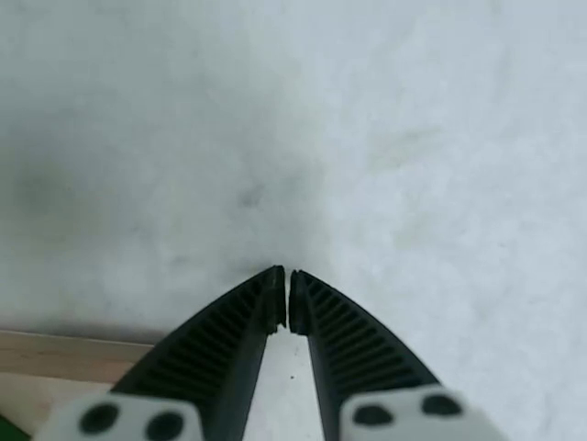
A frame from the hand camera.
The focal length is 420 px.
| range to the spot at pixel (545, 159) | 11.9 cm |
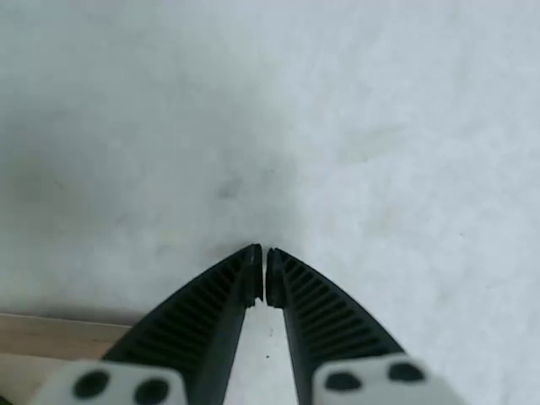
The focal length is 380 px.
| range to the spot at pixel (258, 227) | 13.4 cm |
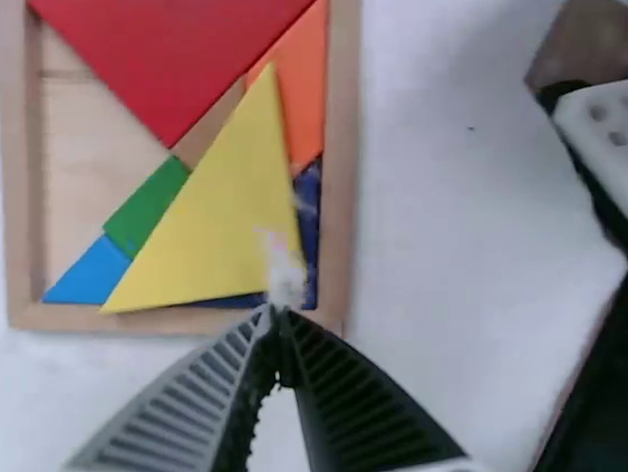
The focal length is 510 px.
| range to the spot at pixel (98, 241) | 17.1 cm |
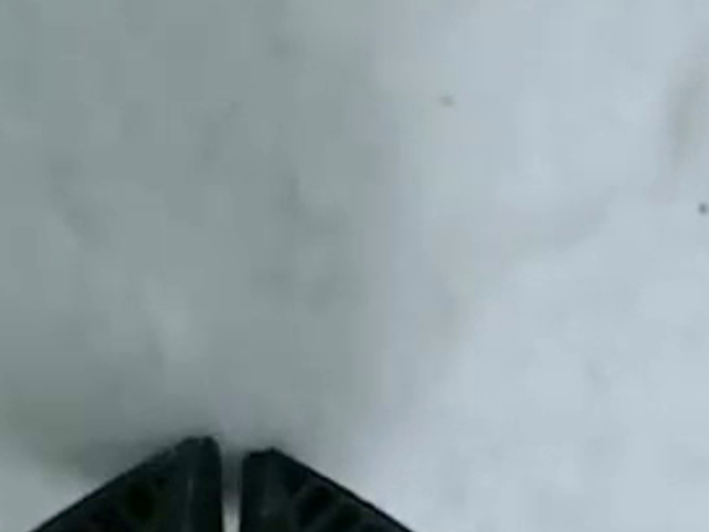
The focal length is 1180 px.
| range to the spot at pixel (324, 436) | 12.7 cm |
